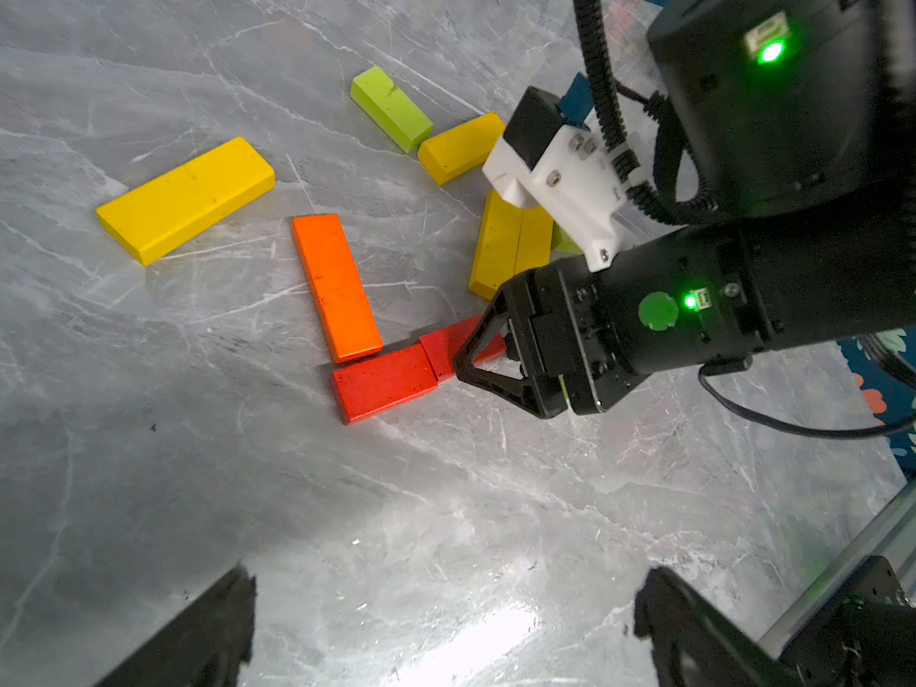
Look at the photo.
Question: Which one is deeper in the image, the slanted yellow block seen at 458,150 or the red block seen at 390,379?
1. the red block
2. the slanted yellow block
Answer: 2

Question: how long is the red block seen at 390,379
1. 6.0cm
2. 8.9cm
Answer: 1

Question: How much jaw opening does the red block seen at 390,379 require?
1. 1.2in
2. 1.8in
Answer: 1

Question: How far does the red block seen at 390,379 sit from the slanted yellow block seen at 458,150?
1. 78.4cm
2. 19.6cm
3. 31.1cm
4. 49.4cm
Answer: 2

